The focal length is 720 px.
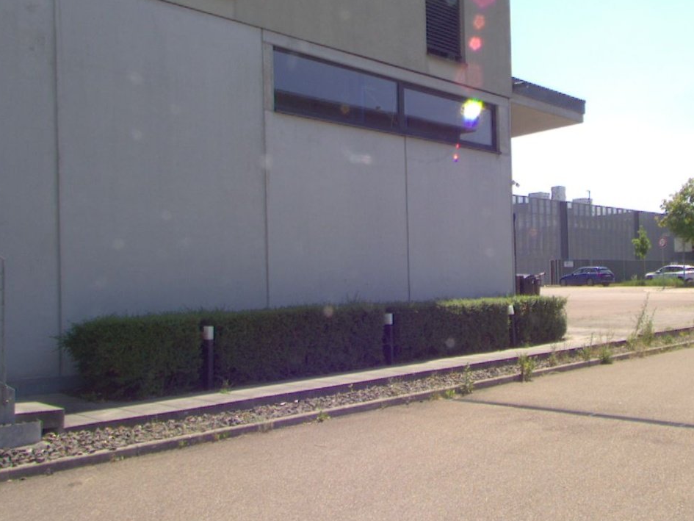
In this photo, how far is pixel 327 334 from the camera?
32.5ft

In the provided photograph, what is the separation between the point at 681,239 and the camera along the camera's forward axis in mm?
44368

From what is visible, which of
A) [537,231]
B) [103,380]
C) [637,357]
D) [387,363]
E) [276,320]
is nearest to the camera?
[103,380]

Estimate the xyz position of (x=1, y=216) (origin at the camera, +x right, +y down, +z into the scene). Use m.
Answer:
(-3.84, -0.47, 8.58)

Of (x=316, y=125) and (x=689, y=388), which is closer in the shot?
(x=689, y=388)

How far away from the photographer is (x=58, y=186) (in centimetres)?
896

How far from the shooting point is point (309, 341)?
9.63m

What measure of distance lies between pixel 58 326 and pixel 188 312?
1.49 metres

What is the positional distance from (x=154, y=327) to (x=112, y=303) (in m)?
1.30

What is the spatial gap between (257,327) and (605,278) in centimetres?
4677

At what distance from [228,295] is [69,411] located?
3210 millimetres

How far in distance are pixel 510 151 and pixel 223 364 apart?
817 centimetres

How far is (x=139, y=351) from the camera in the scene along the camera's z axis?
818 centimetres

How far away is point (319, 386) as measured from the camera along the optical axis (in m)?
8.63

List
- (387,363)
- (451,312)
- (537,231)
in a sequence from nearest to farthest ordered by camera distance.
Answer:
(387,363), (451,312), (537,231)

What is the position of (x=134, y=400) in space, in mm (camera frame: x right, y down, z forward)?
(-2311, 1488, 8242)

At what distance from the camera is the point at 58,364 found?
8858mm

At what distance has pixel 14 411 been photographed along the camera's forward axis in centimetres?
641

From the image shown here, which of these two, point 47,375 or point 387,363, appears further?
point 387,363

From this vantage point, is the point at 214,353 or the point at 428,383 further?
the point at 428,383

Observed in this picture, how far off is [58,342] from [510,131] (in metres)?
9.48

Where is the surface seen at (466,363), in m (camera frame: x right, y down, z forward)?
(1.76, 1.45, 10.38)

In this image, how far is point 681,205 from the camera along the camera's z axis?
144ft
